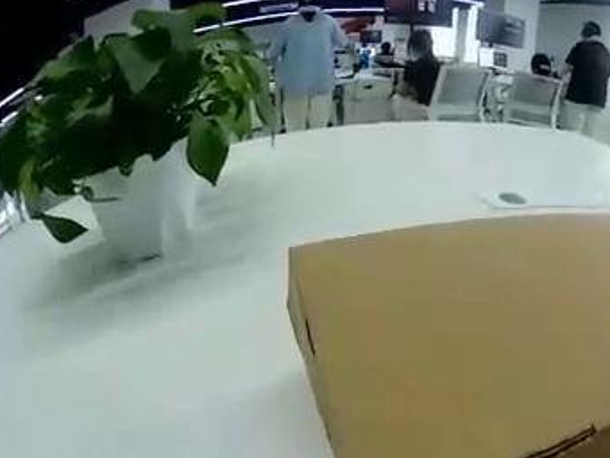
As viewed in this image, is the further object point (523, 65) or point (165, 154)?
point (523, 65)

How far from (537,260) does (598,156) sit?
843 millimetres

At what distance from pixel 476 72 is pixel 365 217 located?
2429 mm

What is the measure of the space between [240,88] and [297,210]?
177mm

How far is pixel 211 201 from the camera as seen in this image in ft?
1.921

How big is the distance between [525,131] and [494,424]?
1036 mm

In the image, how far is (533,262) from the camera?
0.547 ft

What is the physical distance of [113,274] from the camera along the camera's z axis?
43.9 centimetres

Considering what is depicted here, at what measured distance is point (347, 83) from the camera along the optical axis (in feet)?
9.263

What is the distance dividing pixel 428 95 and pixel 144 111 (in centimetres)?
246.4

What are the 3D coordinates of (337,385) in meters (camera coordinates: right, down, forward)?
(0.010, 0.053, 0.122)

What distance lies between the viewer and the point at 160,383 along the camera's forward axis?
26.0 cm

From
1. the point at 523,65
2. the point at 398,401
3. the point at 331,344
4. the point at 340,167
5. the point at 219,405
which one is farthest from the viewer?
the point at 523,65

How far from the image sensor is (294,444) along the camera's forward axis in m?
0.197

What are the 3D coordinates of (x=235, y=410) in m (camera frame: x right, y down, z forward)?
(-0.052, 0.114, 0.227)

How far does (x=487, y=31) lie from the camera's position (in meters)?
2.942

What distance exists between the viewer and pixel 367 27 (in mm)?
5179

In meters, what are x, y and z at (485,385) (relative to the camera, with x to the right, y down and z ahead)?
(0.060, 0.052, 0.108)

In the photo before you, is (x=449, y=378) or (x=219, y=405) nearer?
(x=449, y=378)

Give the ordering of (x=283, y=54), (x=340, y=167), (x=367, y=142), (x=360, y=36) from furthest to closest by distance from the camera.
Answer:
(x=360, y=36)
(x=283, y=54)
(x=367, y=142)
(x=340, y=167)

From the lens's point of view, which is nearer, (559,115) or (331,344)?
(331,344)

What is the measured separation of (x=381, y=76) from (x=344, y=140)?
2374 mm

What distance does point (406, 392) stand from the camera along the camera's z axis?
0.112 metres
